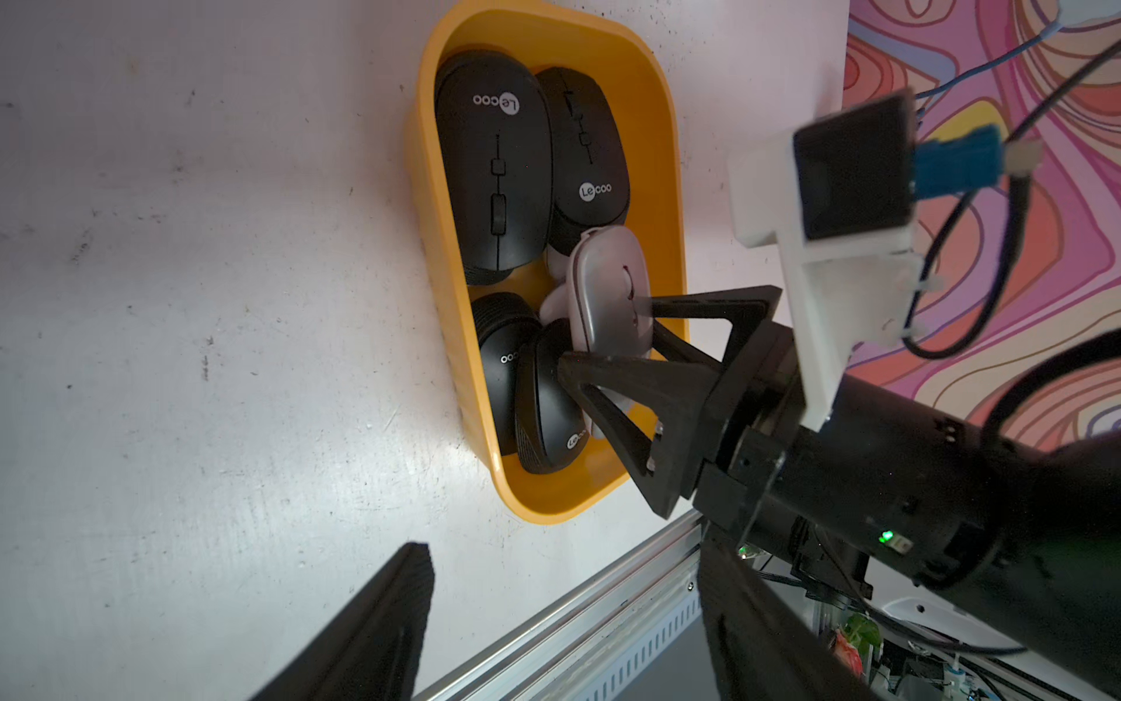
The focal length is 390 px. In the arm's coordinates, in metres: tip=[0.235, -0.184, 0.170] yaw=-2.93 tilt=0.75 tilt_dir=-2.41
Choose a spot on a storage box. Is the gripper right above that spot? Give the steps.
Storage box: pixel (546, 35)
Going straight down, the gripper lands at: (383, 415)
Offset right in the image ≈ 0.070 m
Offset up in the image ≈ 0.180 m
Image right, in the arm's axes = (cos(yaw), sin(yaw)) = (cos(-2.93), sin(-2.93)) = (-0.978, -0.210)
Image up, in the arm's axes = (-sin(yaw), cos(yaw)) = (0.210, -0.978)
Move = offset right × image right + offset up × image up = 0.070 × (-0.978, -0.210) + 0.180 × (0.210, -0.978) = (-0.031, -0.191) m
Target = tip + move = (0.235, -0.184) + (-0.031, -0.191) = (0.204, -0.375) m
Length of the move = √((-0.031)² + (-0.191)²) = 0.193 m
Lined up (within 0.02 m)? 0.193 ≥ 0.02, so no
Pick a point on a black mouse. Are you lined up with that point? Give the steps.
Black mouse: pixel (492, 118)
Going straight down, the gripper lands at: (383, 415)
Offset right in the image ≈ 0.038 m
Offset up in the image ≈ 0.135 m
Image right, in the arm's axes = (cos(yaw), sin(yaw)) = (cos(-2.93), sin(-2.93)) = (-0.978, -0.210)
Image up, in the arm's axes = (-sin(yaw), cos(yaw)) = (0.210, -0.978)
Move = offset right × image right + offset up × image up = 0.038 × (-0.978, -0.210) + 0.135 × (0.210, -0.978) = (-0.009, -0.140) m
Target = tip + move = (0.235, -0.184) + (-0.009, -0.140) = (0.226, -0.324) m
Length of the move = √((-0.009)² + (-0.140)²) = 0.140 m
Lined up (within 0.02 m)? 0.140 ≥ 0.02, so no
